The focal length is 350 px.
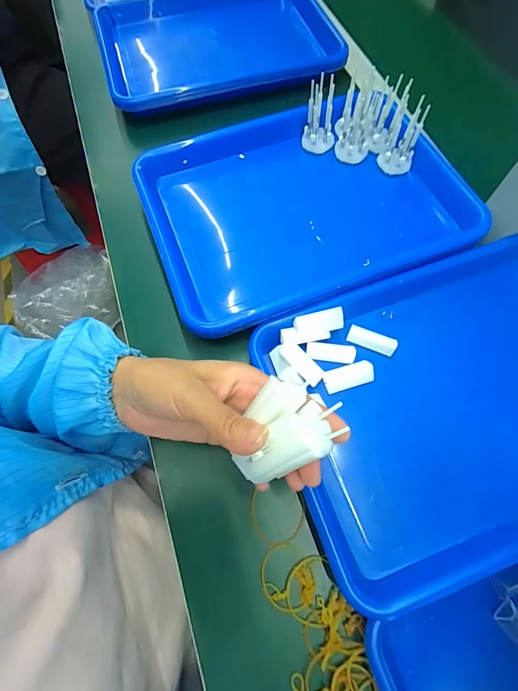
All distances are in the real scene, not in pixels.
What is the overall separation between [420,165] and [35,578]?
50.9 cm

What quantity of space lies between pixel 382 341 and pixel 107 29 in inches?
25.87

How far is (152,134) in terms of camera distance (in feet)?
1.638

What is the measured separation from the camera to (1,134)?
718 mm

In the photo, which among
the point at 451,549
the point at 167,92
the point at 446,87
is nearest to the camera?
the point at 451,549

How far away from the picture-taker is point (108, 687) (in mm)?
206

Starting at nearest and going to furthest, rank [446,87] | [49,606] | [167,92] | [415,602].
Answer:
[49,606], [415,602], [167,92], [446,87]

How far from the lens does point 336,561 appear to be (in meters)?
0.269

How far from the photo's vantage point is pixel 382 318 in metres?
0.364

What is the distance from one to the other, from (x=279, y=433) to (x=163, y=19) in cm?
70.6

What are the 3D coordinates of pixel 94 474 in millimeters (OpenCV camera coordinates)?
(-127, 99, 271)

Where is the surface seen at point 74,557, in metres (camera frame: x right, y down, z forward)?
(-0.116, 0.134, 0.222)

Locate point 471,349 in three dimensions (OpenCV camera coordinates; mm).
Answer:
(222, 4, 368)

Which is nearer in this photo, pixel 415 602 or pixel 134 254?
pixel 415 602

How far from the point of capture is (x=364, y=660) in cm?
25.6

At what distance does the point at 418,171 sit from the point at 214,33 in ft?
1.513

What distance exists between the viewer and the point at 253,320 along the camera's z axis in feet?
1.080

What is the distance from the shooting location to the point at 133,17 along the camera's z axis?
559 mm

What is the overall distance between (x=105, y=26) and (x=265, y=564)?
0.778 metres

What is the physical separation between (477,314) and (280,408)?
28.2 cm

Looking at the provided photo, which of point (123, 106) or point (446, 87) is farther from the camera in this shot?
point (446, 87)

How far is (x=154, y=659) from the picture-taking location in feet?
0.905

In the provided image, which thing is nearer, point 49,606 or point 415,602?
point 49,606
